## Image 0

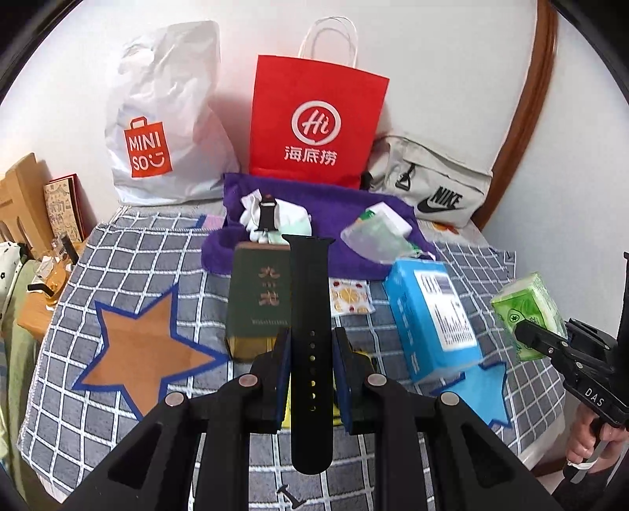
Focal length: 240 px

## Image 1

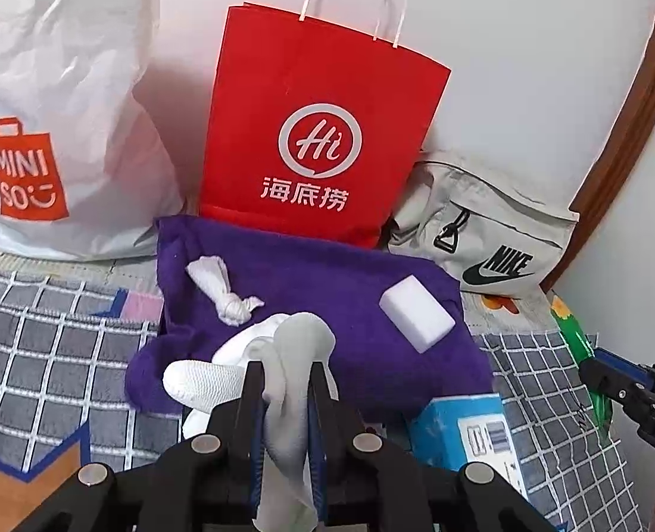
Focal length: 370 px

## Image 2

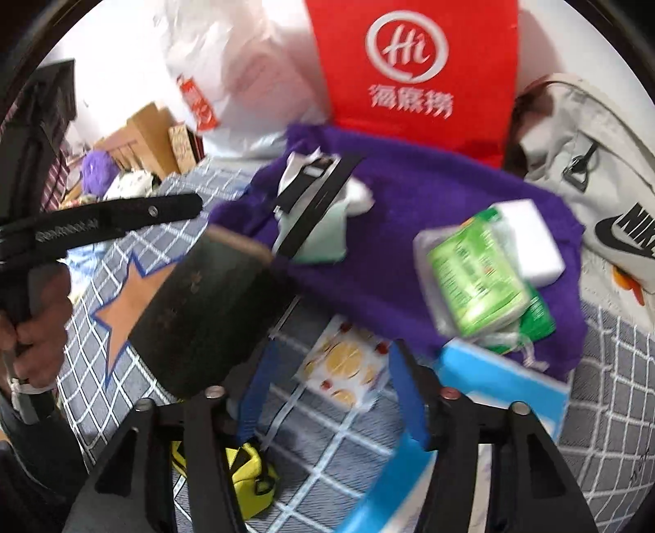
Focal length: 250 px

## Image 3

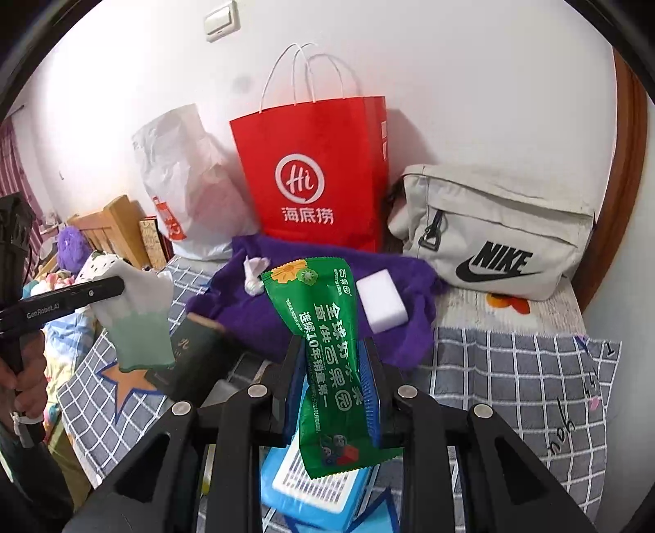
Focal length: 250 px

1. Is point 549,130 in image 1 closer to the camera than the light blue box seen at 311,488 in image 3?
no
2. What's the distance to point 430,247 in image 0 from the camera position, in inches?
15.0 inches
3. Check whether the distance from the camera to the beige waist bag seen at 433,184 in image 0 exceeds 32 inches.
no
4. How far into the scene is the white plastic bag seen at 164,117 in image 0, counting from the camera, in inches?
9.5 inches
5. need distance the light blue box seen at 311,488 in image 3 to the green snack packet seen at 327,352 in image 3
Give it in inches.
5.6 inches
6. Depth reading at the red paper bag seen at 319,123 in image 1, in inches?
13.6 inches
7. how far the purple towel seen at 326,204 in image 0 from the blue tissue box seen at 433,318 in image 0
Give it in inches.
11.8 inches
